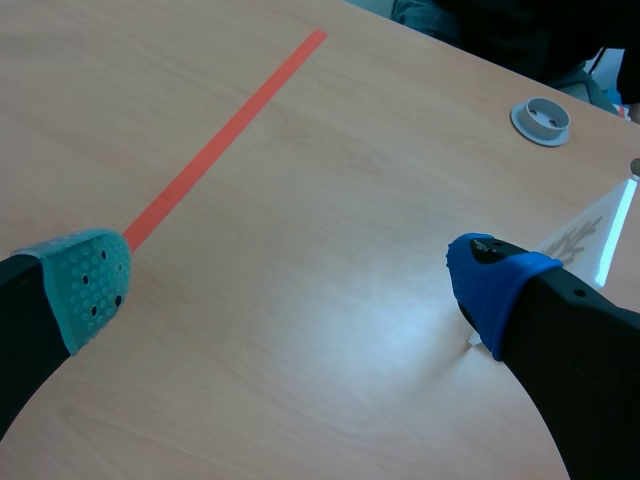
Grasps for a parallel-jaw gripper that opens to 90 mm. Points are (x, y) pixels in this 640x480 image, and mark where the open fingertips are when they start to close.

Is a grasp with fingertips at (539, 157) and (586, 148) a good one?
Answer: No

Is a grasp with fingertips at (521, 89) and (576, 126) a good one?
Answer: No

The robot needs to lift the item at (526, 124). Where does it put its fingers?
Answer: [[508, 102], [567, 139]]

